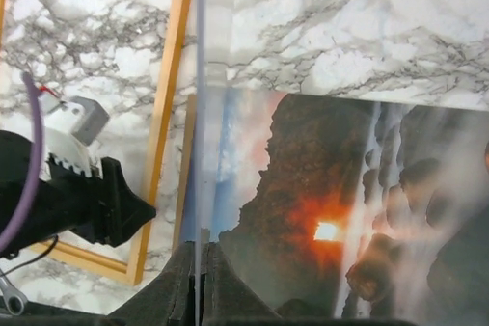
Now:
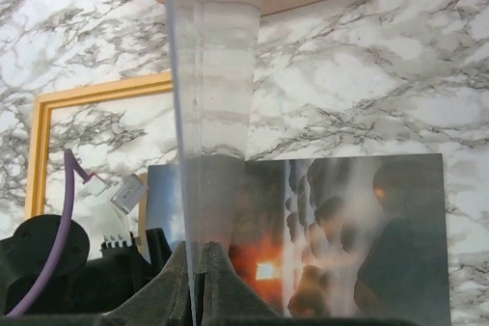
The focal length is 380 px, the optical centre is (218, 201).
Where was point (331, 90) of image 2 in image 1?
[458, 10]
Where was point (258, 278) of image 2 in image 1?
[316, 238]
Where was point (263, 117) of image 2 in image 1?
[356, 38]
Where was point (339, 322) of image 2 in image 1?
on the gripper
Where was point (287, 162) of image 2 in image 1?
[378, 104]
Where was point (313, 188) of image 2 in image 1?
[405, 143]
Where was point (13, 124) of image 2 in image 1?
[36, 10]
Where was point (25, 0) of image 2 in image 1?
out of view
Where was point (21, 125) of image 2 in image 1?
[47, 12]
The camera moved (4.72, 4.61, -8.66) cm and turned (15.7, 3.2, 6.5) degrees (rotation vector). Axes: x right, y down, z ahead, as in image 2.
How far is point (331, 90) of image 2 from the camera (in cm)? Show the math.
Same point in image 1: (458, 10)
Lens distortion: small
Without the rotation = (458, 10) rotated by (-15.7, -3.2, -6.5) degrees = (394, 110)
Disparity in x = 394 - 331 = 63 px
Pixels from centre = 394 - 218 = 176 px
Depth = (focal length × move right - pixels from centre × move ahead) / disparity = (380 × 4.72 - 176 × (-8.66)) / 63 = (1793.6 - (-1524.16)) / 63 = 3317.76 / 63 = 52.7 cm
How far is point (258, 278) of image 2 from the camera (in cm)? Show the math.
Same point in image 1: (316, 238)
Lens distortion: small
Without the rotation = (316, 238) rotated by (-15.7, -3.2, -6.5) degrees = (309, 336)
Disparity in y = 336 - 278 = 58 px
Pixels from centre = 336 - 201 = 135 px
Depth = (focal length × move down - pixels from centre × move ahead) / disparity = (380 × 4.61 - 135 × (-8.66)) / 58 = (1751.8 - (-1169.1)) / 58 = 2920.9 / 58 = 50.4 cm
